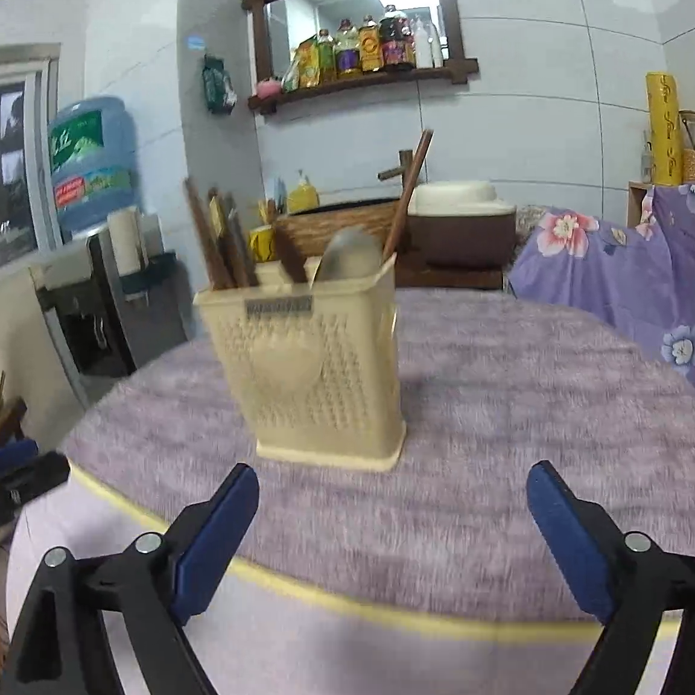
Measured across, the metal spoon comes to 35 mm.
As the crow flies, the cream plastic utensil holder at x=306, y=367 to the metal spoon at x=345, y=254 is 83 mm.
The camera's distance to the cream plastic utensil holder comes out to 249 mm.
